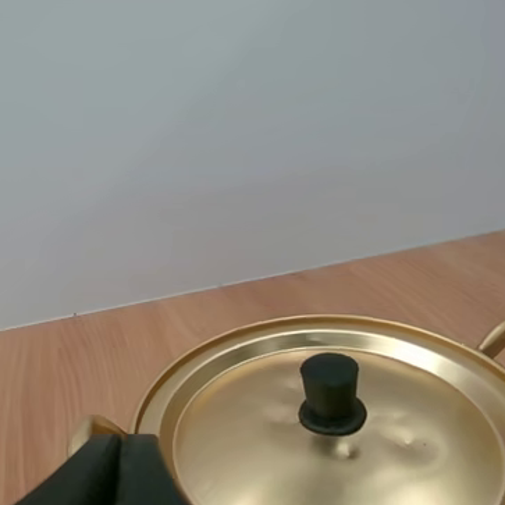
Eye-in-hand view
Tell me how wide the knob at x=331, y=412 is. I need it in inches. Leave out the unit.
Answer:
0.8
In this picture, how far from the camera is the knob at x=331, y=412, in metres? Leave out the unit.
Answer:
0.213
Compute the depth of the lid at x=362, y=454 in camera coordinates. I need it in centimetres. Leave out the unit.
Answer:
20.4
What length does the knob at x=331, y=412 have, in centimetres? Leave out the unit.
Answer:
3.2
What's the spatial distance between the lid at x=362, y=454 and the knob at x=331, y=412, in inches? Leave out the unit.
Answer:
0.8
